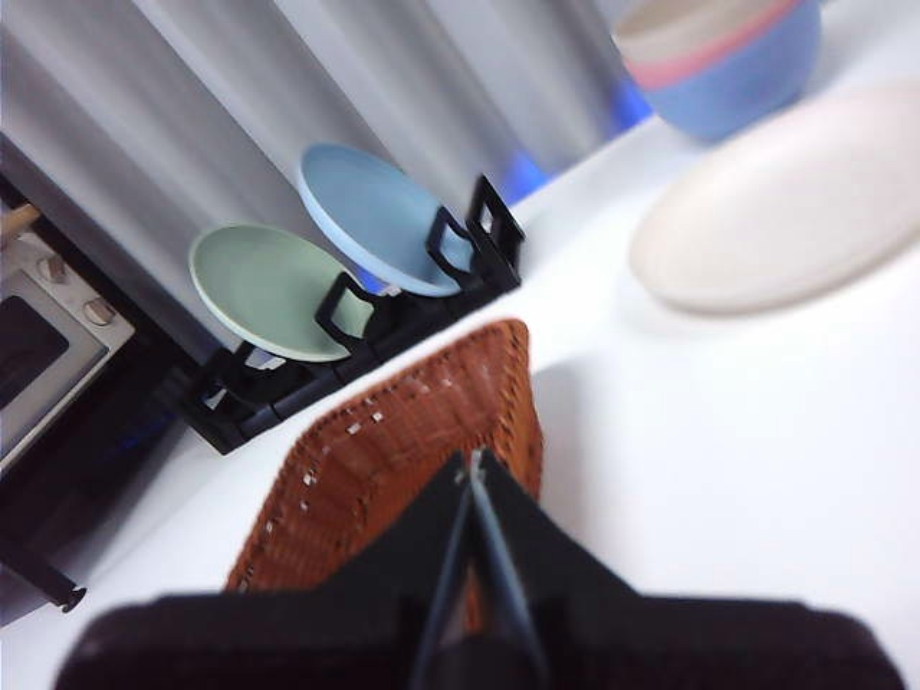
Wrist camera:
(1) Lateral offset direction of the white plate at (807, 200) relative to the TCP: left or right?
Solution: Right.
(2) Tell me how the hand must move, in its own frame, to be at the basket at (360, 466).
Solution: Left by 7.9 centimetres / down by 17.6 centimetres / forward by 29.3 centimetres.
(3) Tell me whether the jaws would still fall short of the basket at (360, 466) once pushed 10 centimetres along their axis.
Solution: Yep.
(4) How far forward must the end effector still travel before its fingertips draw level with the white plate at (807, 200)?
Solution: 31.2 centimetres.
